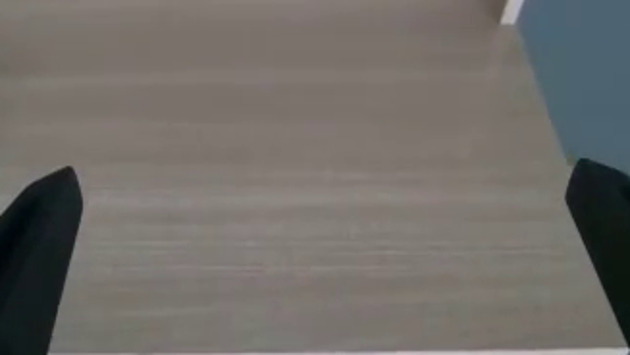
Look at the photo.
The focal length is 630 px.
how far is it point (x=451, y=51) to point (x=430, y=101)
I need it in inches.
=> Best guess: 2.8 inches.
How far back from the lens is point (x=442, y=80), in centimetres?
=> Close to 57.8 centimetres.
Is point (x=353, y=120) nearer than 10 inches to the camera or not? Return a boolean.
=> false
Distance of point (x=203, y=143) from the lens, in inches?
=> Estimated at 20.1 inches.
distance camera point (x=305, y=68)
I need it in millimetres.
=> The camera is 574 millimetres from point (x=305, y=68).
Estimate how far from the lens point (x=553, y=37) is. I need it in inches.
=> Around 71.1 inches.
